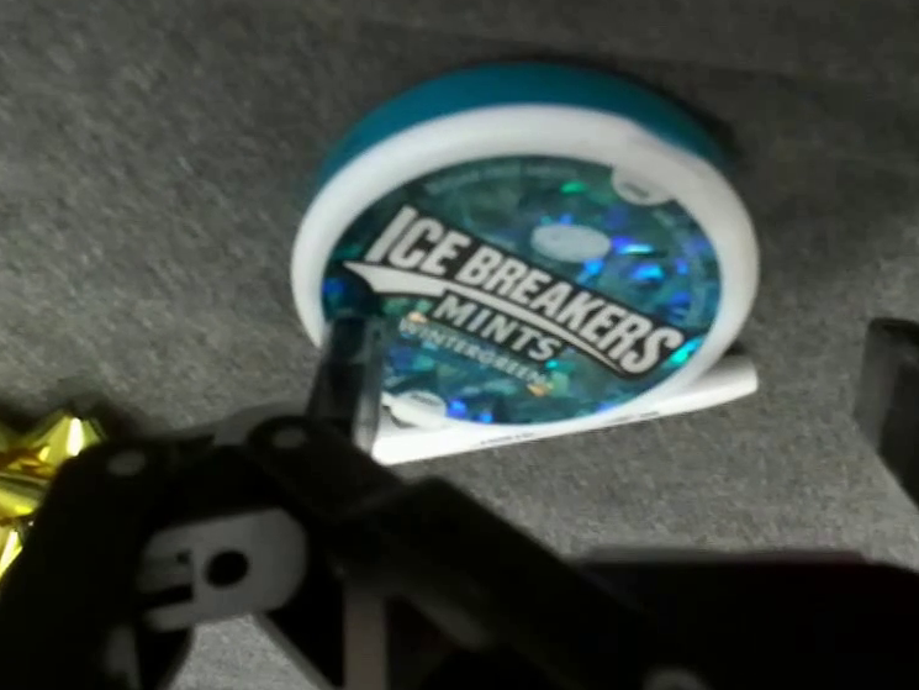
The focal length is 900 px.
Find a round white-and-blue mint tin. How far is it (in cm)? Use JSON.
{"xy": [522, 222], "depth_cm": 14.5}
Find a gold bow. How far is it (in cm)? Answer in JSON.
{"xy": [4, 500], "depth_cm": 19.4}
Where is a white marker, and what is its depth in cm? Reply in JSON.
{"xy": [559, 430], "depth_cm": 19.5}
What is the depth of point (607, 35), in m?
0.139
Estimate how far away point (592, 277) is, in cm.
15.3
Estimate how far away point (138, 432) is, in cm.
21.2
